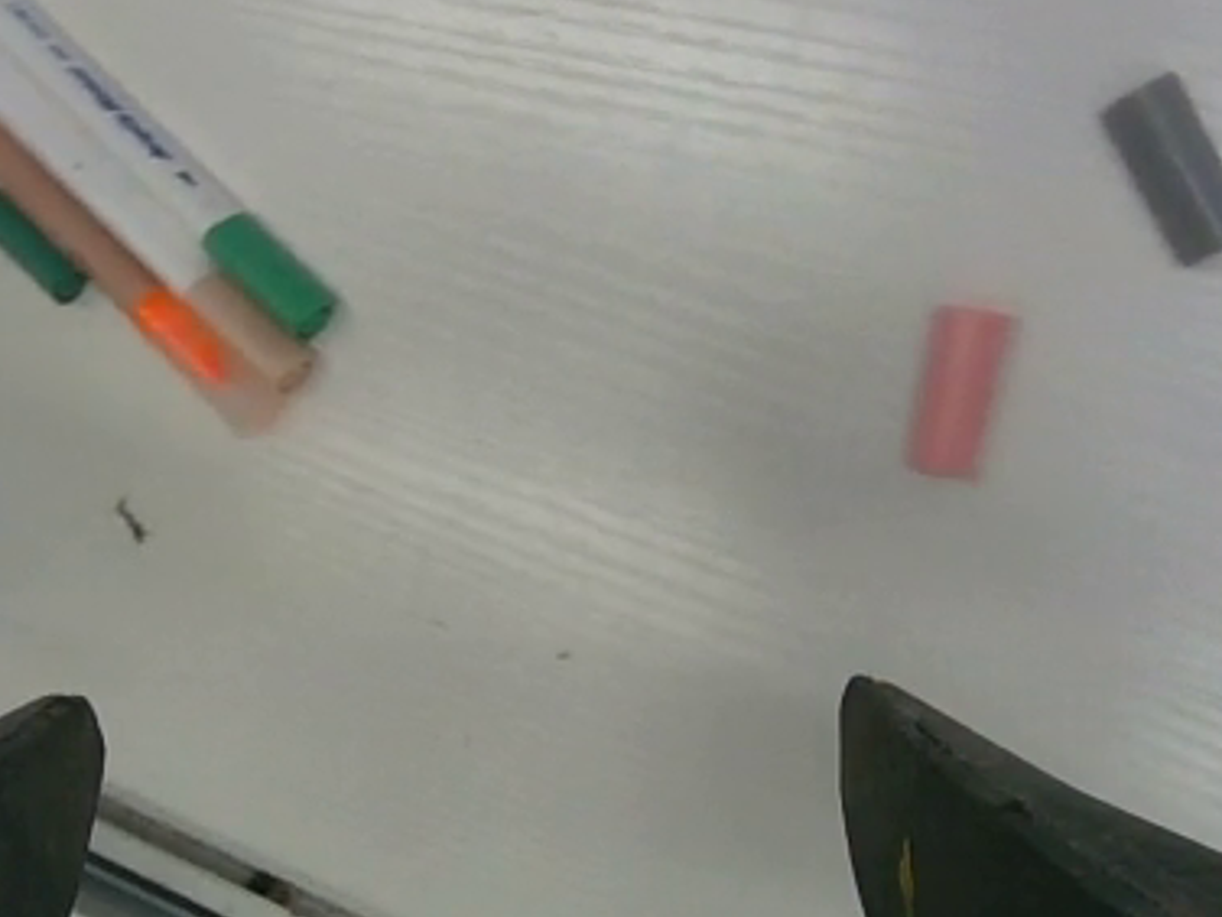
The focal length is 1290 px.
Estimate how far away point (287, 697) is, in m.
0.305
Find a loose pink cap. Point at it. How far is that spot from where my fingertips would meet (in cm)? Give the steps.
Where the fingertips would meet: at (464, 715), depth ≈ 14.9 cm
Loose pink cap: at (960, 388), depth ≈ 22.8 cm
Forward = object depth − fingertip depth = 22.8 − 14.9 = 7.9 cm
Right of the fingertips ≈ 8.5 cm
Down from the fingertips ≈ -4.8 cm
Total distance = √(forward² + right² + down²) = √(7.9² + 8.5² + (-4.8)²) = 12.6 cm
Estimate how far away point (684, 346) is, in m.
0.252
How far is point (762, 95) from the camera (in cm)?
23.7
